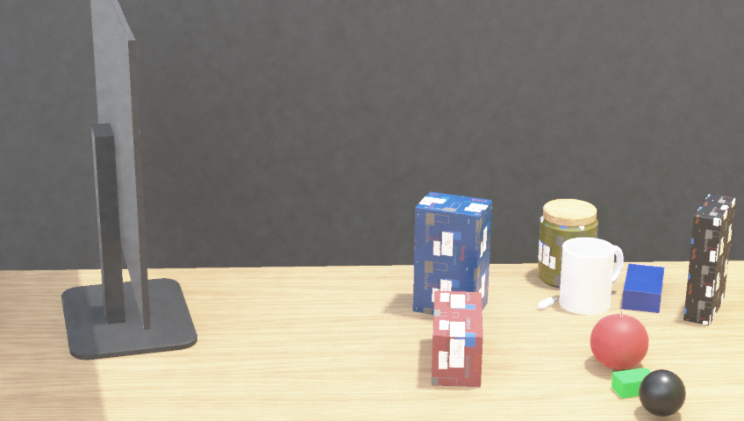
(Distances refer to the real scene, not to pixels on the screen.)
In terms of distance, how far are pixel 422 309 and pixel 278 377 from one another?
27.3 cm

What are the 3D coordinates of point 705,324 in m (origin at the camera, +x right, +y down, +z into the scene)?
(0.466, 0.159, 1.958)

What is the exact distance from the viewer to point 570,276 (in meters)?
1.98

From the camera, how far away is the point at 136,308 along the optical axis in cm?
196.8

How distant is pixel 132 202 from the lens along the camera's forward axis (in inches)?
64.88

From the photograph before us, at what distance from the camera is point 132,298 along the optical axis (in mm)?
1997

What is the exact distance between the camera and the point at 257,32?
225.5 centimetres

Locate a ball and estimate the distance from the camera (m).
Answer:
(661, 393), 1.689 m

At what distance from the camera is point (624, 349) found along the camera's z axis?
5.885 ft

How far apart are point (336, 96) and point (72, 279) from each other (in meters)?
0.53

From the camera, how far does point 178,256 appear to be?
239.1 cm

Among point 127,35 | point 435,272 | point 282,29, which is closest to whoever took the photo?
point 127,35

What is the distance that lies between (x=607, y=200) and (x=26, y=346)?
3.375 feet

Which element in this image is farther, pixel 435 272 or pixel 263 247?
pixel 263 247

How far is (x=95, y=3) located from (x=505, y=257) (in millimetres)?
854

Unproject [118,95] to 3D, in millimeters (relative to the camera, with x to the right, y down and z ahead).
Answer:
(-312, -142, 1724)

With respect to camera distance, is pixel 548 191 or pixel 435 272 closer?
pixel 435 272

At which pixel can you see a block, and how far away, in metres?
[643,288], 1.999 metres

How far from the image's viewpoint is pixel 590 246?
2.02m
